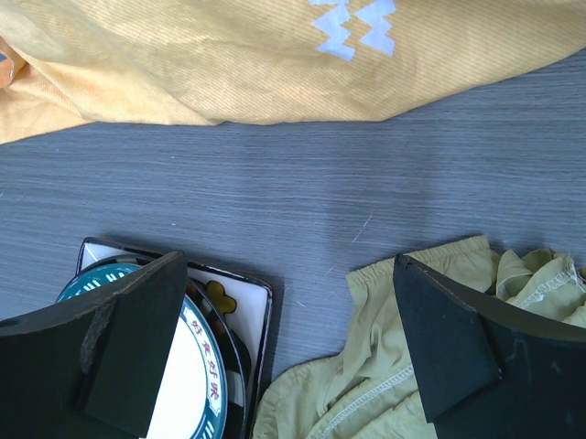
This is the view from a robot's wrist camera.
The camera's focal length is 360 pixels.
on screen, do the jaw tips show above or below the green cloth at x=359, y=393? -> Above.
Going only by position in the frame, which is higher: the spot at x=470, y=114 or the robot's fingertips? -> The spot at x=470, y=114.
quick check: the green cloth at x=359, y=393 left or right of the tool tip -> Right.
